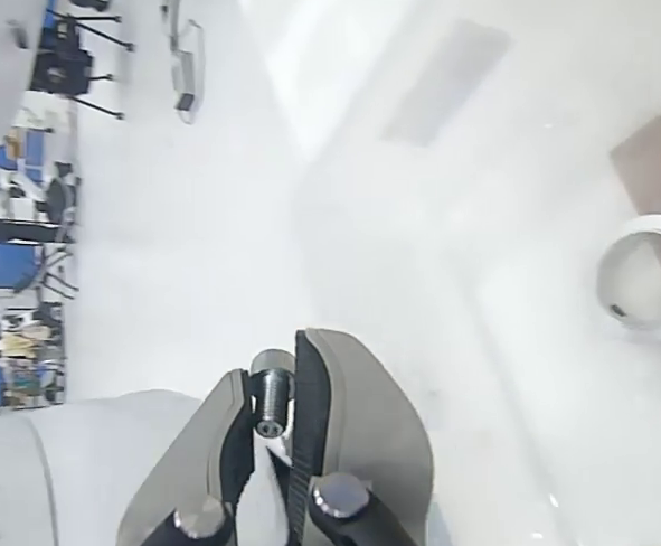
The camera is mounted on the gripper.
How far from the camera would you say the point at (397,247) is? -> Around 326 mm.
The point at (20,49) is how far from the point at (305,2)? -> Somewhere around 229 mm.
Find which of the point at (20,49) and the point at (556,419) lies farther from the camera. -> It would be the point at (20,49).
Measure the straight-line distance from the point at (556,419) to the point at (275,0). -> Approximately 405 mm.
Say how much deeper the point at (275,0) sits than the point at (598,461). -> Just about 244 mm.
